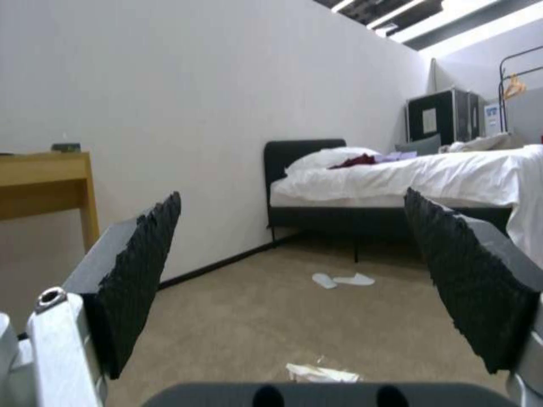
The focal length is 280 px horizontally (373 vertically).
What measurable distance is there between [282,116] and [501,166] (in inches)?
78.73

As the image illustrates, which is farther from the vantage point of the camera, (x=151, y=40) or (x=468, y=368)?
(x=151, y=40)

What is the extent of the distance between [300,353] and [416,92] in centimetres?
532.9

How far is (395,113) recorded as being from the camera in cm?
475.5

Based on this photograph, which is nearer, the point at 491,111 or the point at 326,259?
the point at 326,259

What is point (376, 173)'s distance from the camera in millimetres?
1965

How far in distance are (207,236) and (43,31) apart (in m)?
1.51

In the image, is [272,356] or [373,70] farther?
[373,70]

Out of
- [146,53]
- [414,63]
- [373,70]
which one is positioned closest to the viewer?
[146,53]

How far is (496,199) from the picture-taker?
1431 millimetres

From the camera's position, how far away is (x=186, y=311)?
5.737ft

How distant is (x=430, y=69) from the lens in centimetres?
578.1

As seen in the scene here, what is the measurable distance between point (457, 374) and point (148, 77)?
7.505 ft

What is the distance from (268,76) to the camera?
2884mm

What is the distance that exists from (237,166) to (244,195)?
0.23 metres

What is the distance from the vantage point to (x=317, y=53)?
11.139ft

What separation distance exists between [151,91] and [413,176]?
76.37 inches

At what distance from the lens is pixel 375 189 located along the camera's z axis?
1957 mm

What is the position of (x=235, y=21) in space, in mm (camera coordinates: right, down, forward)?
(-352, -1308, 2615)

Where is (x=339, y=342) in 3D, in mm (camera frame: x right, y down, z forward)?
(302, 468, 1237)

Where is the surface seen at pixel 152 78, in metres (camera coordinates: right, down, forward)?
(-0.925, -0.727, 2.112)

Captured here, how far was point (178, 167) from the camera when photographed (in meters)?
2.26

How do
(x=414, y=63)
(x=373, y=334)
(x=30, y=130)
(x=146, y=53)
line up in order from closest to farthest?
(x=373, y=334)
(x=30, y=130)
(x=146, y=53)
(x=414, y=63)
